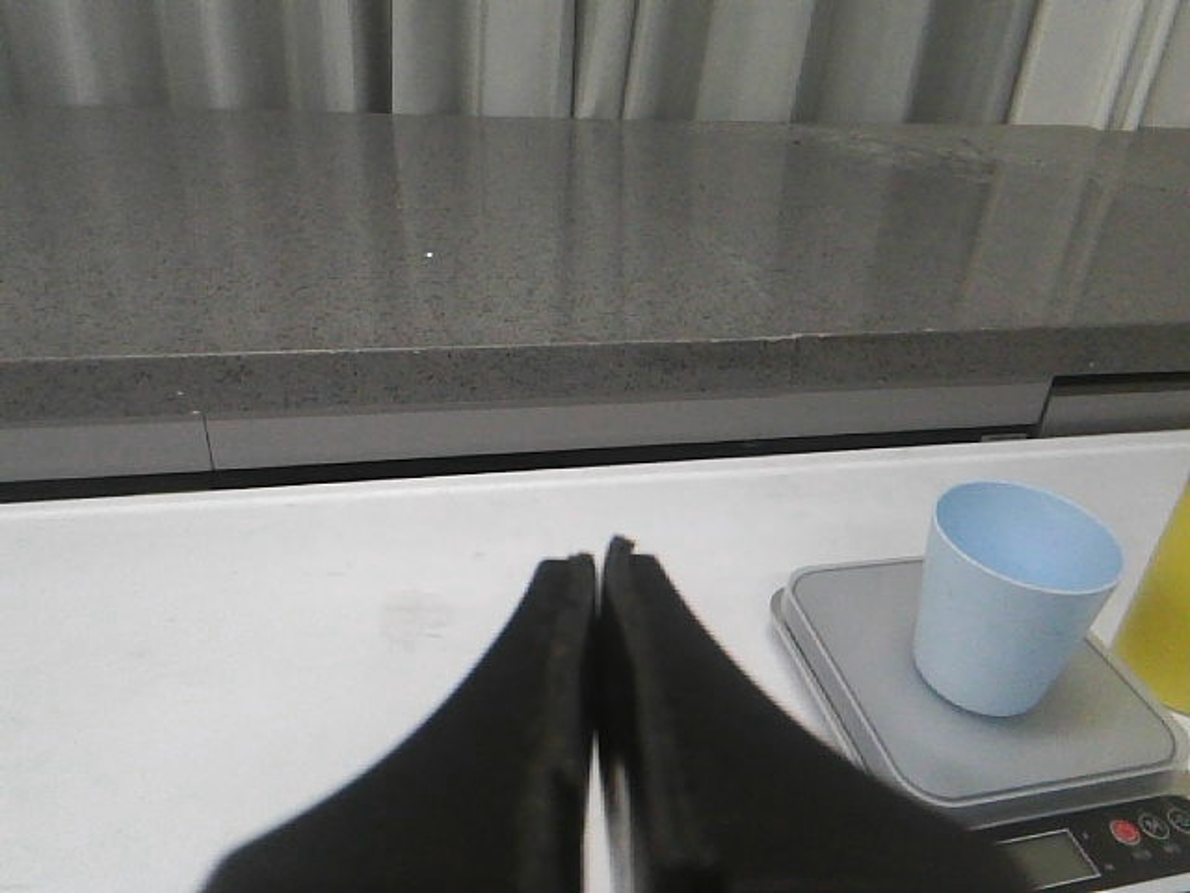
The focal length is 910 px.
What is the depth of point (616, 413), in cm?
60.9
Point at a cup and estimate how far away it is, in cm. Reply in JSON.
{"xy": [1023, 586], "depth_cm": 34.8}
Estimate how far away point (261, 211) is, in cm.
74.8
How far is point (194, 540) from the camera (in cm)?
53.0
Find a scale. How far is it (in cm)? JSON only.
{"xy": [1071, 782], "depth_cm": 37.5}
